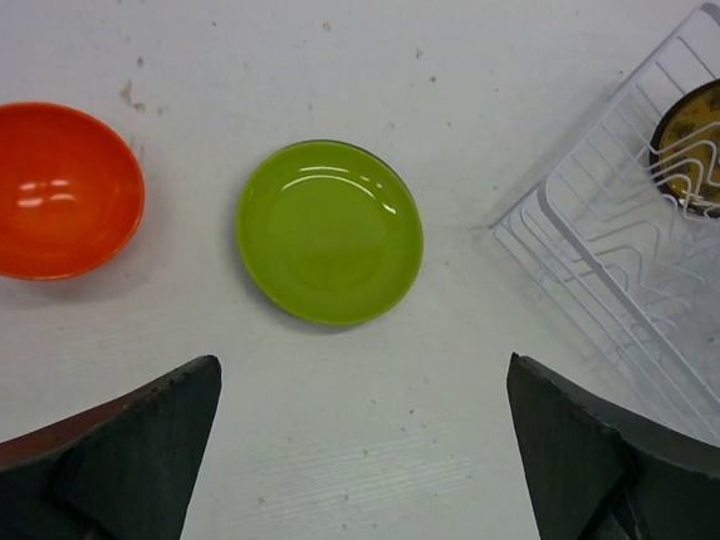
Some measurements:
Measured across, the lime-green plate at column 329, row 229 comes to 15.1 centimetres.
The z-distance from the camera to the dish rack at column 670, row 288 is 53.1 centimetres.
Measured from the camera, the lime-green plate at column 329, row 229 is 39.9 centimetres away.
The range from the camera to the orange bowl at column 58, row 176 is 32.2 centimetres.
